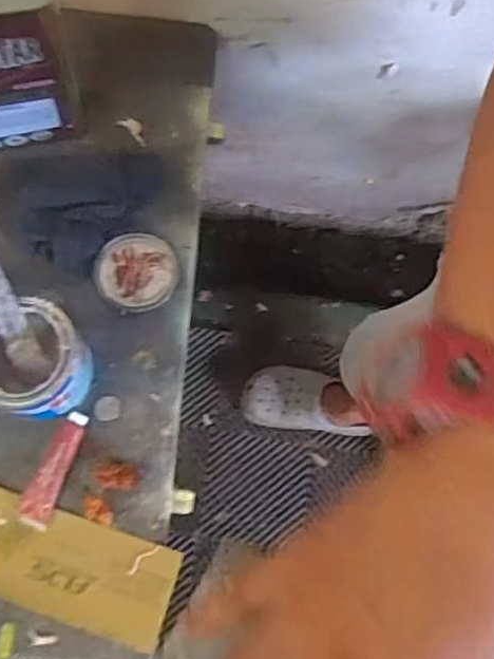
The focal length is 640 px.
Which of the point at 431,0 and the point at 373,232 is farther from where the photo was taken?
the point at 373,232

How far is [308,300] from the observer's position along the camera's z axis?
4.706 ft

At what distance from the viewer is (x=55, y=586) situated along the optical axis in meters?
0.673

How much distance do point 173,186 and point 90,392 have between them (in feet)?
0.910

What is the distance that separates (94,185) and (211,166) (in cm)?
55.2

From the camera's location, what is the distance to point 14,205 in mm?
721

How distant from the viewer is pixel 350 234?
1622 millimetres

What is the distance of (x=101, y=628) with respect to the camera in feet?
2.204

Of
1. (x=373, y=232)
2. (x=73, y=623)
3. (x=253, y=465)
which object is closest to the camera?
(x=73, y=623)

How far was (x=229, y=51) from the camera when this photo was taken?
91.8cm

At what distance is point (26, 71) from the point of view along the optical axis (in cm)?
62.1

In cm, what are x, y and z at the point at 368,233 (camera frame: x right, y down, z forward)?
(30.5, -24.2, 161.5)

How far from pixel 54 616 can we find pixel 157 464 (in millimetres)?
175

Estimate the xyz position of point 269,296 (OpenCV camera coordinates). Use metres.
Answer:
(0.049, -0.076, 1.420)

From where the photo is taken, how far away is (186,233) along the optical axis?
0.783 meters

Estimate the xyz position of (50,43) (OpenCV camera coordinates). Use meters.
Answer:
(-0.194, -0.282, 0.600)

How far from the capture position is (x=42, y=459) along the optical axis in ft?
2.271

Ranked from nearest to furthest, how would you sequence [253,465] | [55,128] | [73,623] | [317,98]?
[73,623]
[55,128]
[317,98]
[253,465]

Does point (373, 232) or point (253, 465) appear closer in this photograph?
point (253, 465)

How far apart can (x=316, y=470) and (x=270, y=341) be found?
0.275m

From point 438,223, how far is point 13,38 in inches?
46.07

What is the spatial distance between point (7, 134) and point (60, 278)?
18.3 centimetres

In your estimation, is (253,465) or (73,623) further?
(253,465)
